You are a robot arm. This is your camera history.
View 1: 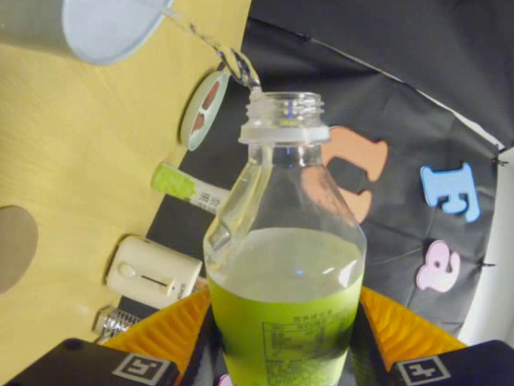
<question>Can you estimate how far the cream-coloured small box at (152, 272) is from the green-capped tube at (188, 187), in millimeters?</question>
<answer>207 millimetres</answer>
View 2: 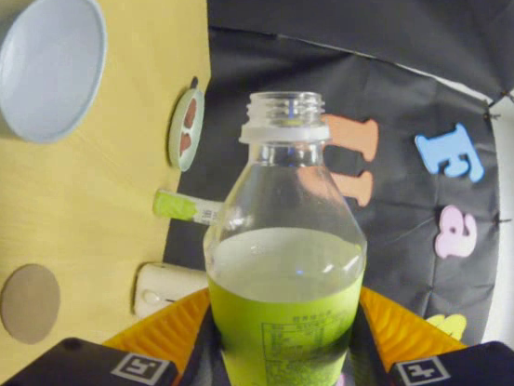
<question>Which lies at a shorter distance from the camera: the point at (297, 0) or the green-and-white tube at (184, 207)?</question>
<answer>The green-and-white tube at (184, 207)</answer>
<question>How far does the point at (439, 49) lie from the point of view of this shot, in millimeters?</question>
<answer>935 millimetres</answer>
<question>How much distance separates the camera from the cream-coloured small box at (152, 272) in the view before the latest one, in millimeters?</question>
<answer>520 millimetres</answer>
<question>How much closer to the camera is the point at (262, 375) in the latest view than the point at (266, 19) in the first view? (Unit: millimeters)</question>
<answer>804 millimetres</answer>
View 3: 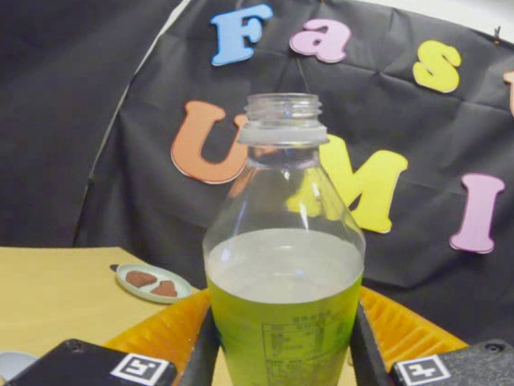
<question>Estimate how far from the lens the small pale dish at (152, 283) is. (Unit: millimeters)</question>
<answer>743 millimetres</answer>
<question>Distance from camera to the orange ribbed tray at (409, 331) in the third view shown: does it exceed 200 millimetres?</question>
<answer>No</answer>
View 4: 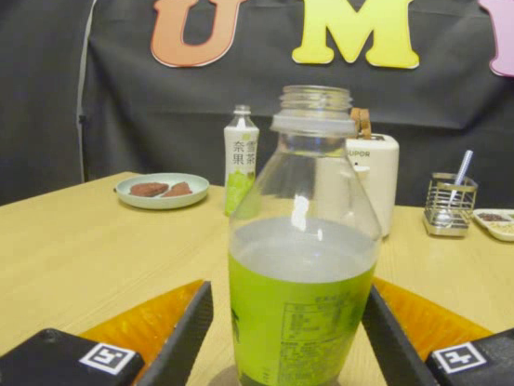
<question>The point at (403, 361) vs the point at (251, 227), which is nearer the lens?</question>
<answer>The point at (403, 361)</answer>
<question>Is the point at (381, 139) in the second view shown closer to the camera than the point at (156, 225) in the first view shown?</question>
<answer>No</answer>
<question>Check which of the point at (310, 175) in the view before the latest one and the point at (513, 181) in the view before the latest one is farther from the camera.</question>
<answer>The point at (513, 181) in the view before the latest one</answer>
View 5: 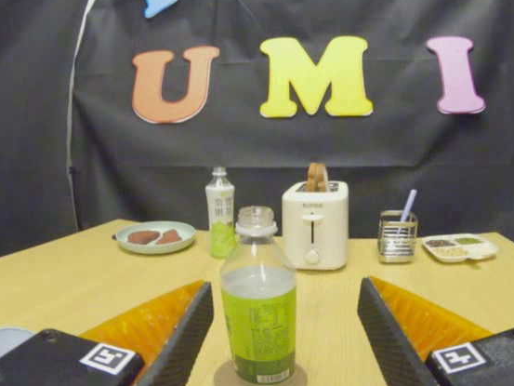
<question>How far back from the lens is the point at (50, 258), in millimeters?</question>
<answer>545 millimetres</answer>
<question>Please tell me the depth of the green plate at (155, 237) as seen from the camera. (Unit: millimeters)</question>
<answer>755 millimetres</answer>
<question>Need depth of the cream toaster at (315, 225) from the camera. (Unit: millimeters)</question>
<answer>556 millimetres</answer>
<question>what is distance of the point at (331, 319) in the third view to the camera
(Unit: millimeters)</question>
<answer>98 millimetres</answer>
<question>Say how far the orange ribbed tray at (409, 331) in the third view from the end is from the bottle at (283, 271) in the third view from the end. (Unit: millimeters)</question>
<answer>57 millimetres</answer>
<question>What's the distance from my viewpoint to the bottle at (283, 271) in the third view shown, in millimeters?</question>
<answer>95 millimetres</answer>
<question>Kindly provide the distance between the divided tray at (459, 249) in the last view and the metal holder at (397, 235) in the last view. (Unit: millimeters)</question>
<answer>155 millimetres</answer>
